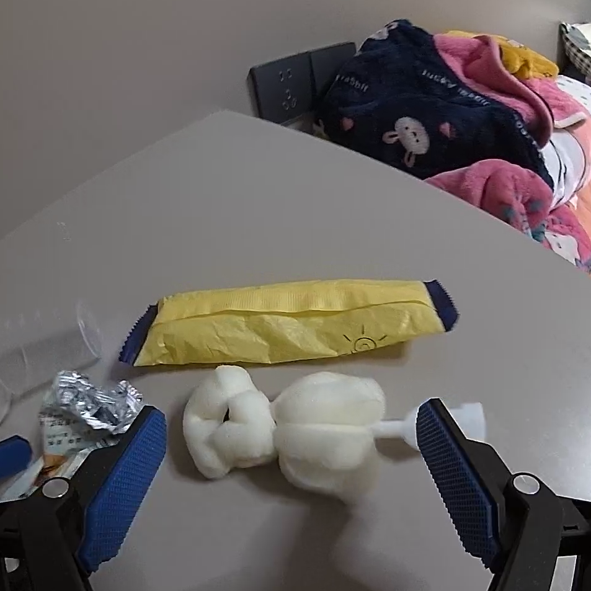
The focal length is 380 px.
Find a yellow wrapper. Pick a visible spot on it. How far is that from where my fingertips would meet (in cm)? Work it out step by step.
Where the fingertips would meet: pixel (295, 413), depth: about 12.9 cm
Yellow wrapper: pixel (271, 324), depth: about 16.5 cm
Forward = object depth - fingertip depth = 16.5 - 12.9 = 3.6 cm
Right of the fingertips: about -1.0 cm
Down from the fingertips: about -3.0 cm
Straight-line distance = sqrt(forward^2 + right^2 + down^2) = sqrt(3.6^2 + (-1.0)^2 + (-3.0)^2) = 4.8 cm
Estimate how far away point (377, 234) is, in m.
0.217
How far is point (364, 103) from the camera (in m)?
0.389
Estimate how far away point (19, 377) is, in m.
0.181
